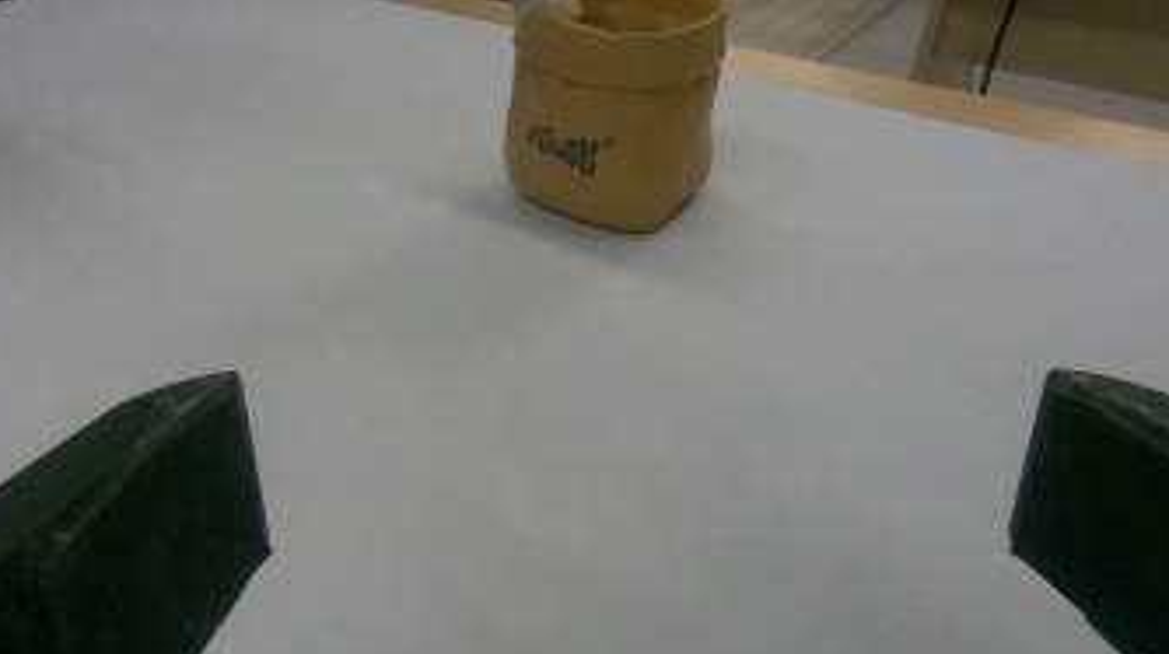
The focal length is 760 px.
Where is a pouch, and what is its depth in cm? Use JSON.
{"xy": [614, 110], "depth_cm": 27.3}
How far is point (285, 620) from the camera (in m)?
0.18
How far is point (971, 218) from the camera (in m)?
0.31
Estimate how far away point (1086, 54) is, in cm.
130.8
